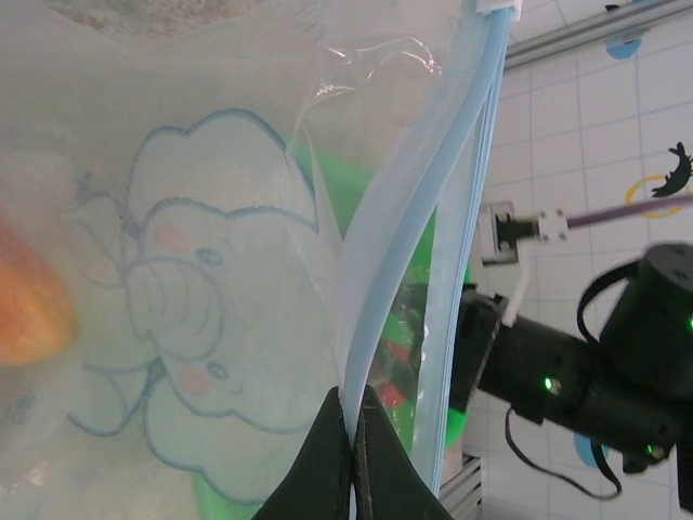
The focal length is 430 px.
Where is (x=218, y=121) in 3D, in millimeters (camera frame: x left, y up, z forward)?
(108, 119, 359)

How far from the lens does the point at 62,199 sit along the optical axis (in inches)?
11.07

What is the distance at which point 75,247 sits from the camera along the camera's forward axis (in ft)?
0.930

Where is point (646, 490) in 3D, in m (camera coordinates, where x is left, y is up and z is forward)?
(-0.449, -0.339, 0.625)

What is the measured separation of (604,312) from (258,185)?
1.942 ft

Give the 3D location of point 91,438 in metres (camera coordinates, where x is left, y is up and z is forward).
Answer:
(0.168, -0.116, 0.278)

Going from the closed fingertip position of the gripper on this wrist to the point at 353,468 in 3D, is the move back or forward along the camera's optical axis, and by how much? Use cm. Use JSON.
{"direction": "back", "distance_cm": 2.4}

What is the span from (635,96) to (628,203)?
17.2 centimetres

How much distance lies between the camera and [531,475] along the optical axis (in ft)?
2.362

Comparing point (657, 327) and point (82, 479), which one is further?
point (82, 479)

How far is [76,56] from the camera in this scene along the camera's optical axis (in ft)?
0.919

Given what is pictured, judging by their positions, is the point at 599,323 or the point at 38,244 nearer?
the point at 38,244

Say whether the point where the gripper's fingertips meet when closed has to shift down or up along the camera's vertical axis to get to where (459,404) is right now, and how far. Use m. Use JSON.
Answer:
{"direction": "down", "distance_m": 0.050}

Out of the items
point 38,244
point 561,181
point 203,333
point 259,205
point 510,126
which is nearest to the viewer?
point 38,244

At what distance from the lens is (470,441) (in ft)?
2.575

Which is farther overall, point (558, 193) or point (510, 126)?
point (510, 126)

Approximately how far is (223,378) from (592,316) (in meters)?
0.606

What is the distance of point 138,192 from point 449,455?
608 millimetres

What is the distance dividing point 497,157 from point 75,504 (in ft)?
2.584

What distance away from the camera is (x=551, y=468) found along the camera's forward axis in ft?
2.302

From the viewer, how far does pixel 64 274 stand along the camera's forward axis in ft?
0.905

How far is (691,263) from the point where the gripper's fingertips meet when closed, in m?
0.207

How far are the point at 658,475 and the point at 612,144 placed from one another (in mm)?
510

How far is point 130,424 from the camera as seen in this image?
0.294 m

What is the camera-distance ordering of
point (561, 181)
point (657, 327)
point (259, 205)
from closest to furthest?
1. point (657, 327)
2. point (259, 205)
3. point (561, 181)

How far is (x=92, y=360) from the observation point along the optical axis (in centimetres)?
28.2

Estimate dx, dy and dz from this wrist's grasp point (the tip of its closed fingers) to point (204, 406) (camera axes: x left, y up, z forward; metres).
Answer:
(0.108, -0.076, 0.223)
